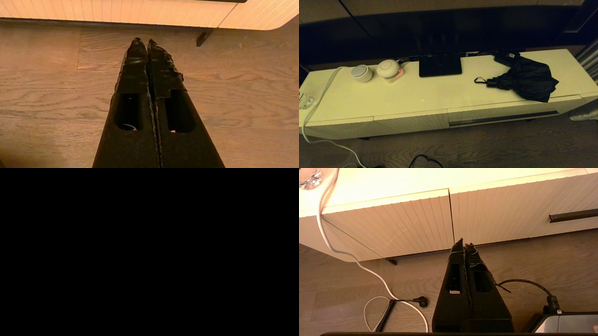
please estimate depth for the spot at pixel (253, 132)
About 0.694 m.
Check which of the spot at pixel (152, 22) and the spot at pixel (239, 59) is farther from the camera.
The spot at pixel (239, 59).
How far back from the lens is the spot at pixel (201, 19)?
About 0.594 m.
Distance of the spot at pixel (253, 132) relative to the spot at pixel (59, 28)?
About 0.558 m.
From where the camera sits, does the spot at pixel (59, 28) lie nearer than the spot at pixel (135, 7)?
No.
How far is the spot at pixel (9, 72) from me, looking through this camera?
About 0.599 m.
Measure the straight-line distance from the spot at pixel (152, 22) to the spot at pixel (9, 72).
About 0.363 m.
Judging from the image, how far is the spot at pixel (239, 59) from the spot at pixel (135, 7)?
About 0.364 m.
